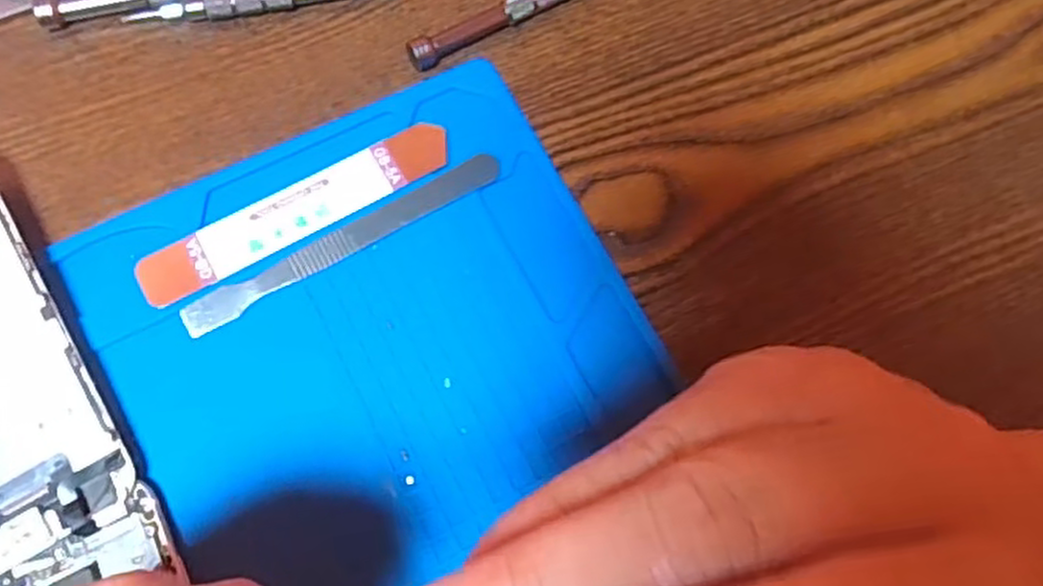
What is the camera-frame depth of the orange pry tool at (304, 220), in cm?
26.7
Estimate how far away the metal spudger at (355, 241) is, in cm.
26.5
